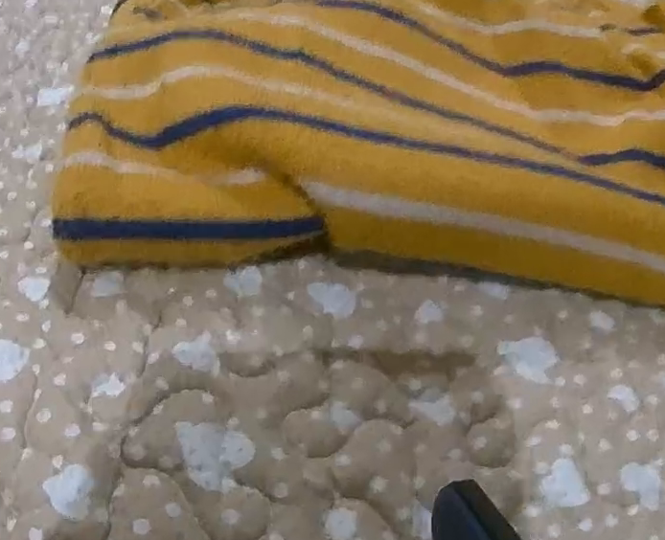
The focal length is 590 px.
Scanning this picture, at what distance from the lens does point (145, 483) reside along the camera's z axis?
0.116 m

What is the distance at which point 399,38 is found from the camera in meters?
0.202

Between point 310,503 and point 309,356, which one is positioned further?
point 309,356

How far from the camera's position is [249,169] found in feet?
0.512

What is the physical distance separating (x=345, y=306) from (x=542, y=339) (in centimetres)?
5.9

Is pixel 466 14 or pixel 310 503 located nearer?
pixel 310 503

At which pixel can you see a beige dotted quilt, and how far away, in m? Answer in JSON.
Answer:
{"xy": [209, 441], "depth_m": 0.128}

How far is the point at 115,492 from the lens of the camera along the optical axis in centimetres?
11.2

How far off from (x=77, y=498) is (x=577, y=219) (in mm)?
150

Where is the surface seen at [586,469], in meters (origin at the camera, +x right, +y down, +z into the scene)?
(0.068, 0.048, 0.136)

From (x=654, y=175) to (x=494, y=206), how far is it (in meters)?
0.081

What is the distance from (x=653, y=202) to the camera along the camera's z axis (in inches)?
6.64

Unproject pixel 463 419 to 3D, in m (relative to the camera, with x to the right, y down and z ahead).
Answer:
(0.034, 0.037, 0.144)

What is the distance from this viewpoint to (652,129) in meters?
0.196

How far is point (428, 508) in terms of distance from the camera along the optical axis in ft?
0.415

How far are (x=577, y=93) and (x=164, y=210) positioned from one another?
0.161 meters

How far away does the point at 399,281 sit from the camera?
0.173 meters
